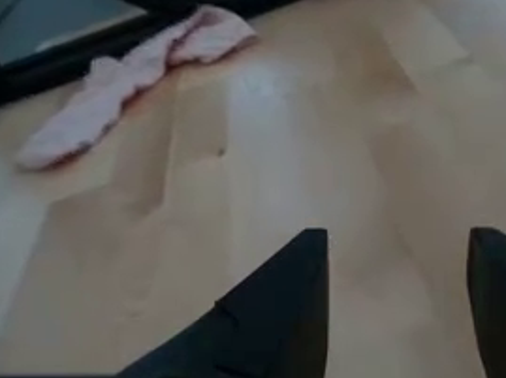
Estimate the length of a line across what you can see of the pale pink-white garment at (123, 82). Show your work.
Real size ≈ 21.8 cm
Edge pixels: (17, 152), (230, 12)
Size in pixels = sqrt((230 - 17)^2 + (152 - 12)^2) = 255 px
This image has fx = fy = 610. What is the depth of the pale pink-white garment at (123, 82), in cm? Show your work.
Depth = focal length * real size / size in pixels = 610 * 21.8 / 255 = 52.1 cm
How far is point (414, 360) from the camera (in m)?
0.231
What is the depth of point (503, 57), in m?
0.400
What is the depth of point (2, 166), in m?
0.486
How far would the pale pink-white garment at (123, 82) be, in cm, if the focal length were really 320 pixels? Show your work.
Depth = focal length * real size / size in pixels = 320 * 21.8 / 255 = 27.4 cm
